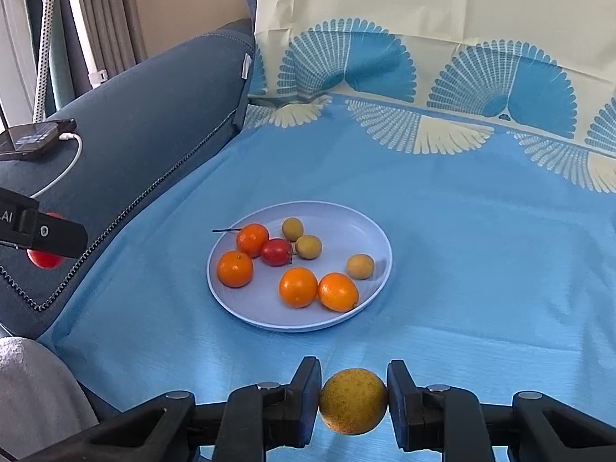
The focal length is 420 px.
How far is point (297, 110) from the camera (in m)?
0.712
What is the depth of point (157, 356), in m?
0.359
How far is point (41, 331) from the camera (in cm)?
34.6
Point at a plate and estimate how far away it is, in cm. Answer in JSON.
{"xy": [376, 235], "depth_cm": 46.1}
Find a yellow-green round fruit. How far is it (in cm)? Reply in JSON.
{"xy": [354, 402], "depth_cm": 12.3}
